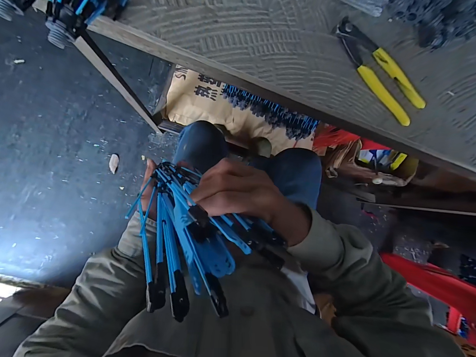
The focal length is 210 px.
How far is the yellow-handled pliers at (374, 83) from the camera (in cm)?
29.2
